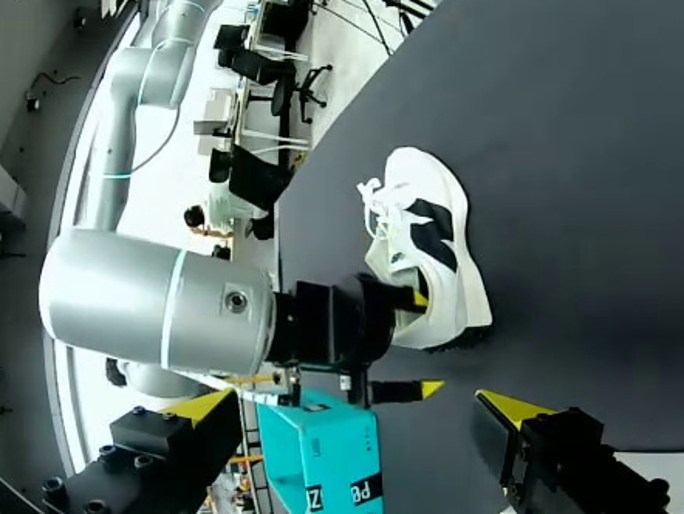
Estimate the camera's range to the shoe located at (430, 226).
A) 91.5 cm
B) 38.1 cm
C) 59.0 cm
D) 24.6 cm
B)
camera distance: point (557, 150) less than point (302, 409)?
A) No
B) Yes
B)
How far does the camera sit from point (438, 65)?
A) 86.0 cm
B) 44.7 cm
B)
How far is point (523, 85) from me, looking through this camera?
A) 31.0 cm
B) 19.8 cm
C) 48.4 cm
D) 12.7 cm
A)
